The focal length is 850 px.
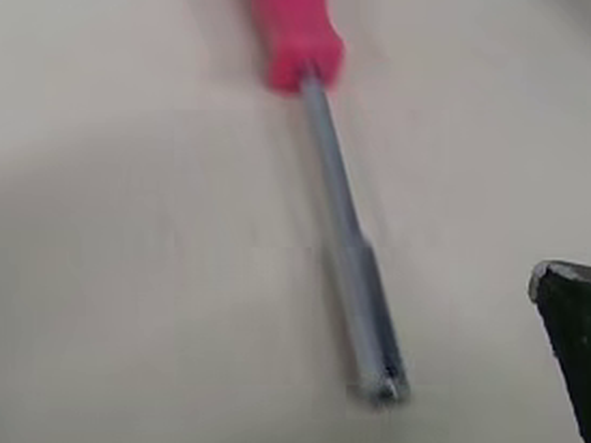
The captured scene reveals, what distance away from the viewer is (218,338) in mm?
155

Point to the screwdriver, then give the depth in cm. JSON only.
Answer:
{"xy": [308, 63], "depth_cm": 20.1}

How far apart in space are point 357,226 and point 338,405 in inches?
1.59

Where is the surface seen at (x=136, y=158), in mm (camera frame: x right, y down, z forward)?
(-34, -14, 178)

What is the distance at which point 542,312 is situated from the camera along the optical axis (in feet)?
0.352

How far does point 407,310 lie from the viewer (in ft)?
0.547

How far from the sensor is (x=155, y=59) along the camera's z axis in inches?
7.79

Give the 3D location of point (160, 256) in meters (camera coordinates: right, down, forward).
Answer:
(-0.027, 0.007, 0.163)

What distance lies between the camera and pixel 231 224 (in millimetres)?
171

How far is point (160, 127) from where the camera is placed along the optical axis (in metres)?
0.185

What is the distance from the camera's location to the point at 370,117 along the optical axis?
198mm

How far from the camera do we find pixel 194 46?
203 millimetres
